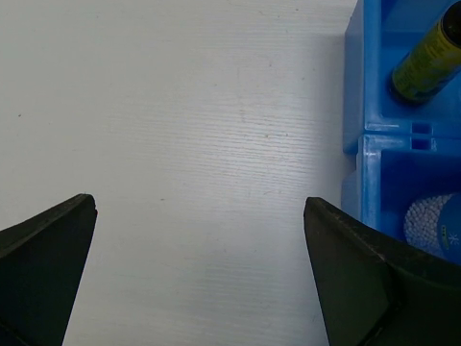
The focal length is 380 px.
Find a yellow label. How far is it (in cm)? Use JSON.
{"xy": [434, 61], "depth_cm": 27.9}
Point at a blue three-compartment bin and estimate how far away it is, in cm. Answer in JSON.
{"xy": [458, 143], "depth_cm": 23.5}
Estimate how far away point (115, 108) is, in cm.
38.7
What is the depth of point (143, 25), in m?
0.40
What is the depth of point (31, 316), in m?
0.10
